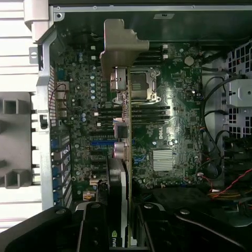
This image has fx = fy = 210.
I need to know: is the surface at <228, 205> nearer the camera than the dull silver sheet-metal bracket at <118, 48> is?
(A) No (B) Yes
(A) No
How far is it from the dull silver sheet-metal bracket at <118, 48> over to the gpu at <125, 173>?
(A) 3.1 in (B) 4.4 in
(A) 3.1 in
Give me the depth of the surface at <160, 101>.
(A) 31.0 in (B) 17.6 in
(B) 17.6 in
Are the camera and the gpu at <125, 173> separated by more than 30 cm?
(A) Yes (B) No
(B) No
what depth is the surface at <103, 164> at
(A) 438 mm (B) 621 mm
(A) 438 mm
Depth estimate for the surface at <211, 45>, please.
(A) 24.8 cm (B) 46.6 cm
(B) 46.6 cm
